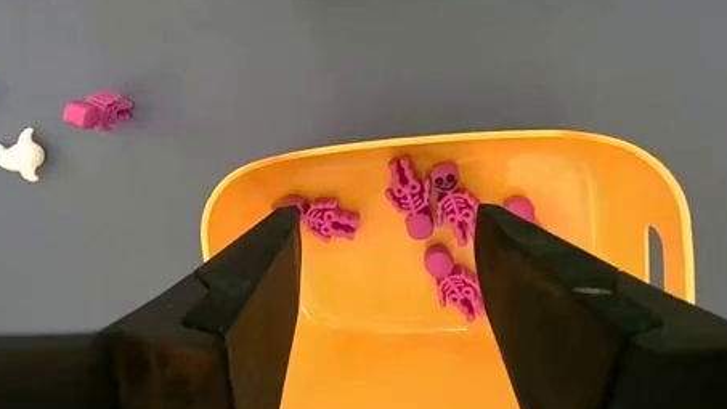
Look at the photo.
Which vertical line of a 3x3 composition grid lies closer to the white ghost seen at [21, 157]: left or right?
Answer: left
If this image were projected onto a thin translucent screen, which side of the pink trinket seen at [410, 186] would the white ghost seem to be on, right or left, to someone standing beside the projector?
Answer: left
